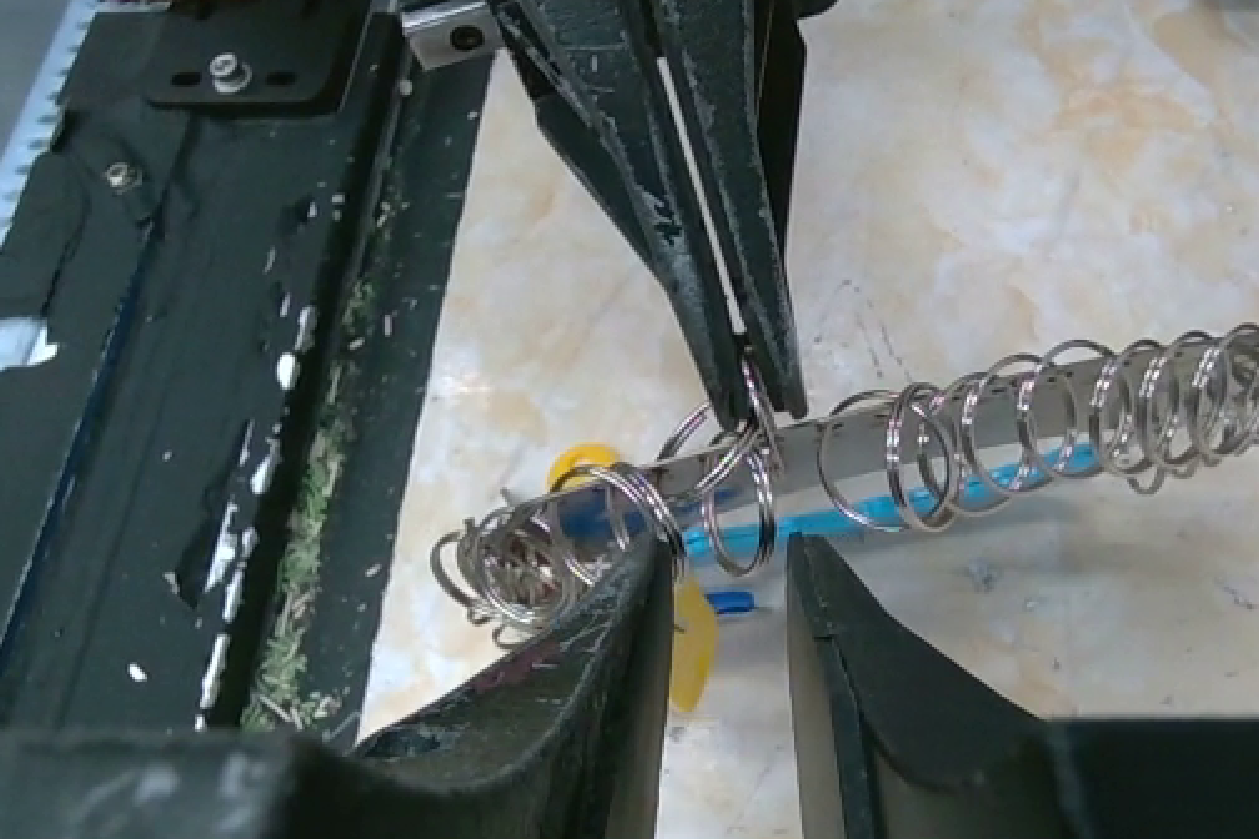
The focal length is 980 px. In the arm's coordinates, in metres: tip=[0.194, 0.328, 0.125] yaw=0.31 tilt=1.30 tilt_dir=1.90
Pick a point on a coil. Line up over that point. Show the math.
Coil: at (1150, 410)
Going straight down, the gripper lands at: (764, 686)
Offset right in the picture ≈ 0.068 m
Offset up in the picture ≈ 0.026 m
Picture right, in the arm's axes = (cos(yaw), sin(yaw)) = (cos(0.31), sin(0.31)) = (0.952, 0.305)
Picture up, in the arm's axes = (-sin(yaw), cos(yaw)) = (-0.305, 0.952)
Move = offset right · picture right + offset up · picture up = 0.068 · (0.952, 0.305) + 0.026 · (-0.305, 0.952) = (0.057, 0.045) m
New position = tip + move = (0.194, 0.328) + (0.057, 0.045) = (0.251, 0.373) m
Distance to move = √(0.057² + 0.045²) = 0.073 m
Lined up before moving (within 0.02 m)? 0.073 ≥ 0.02, so no
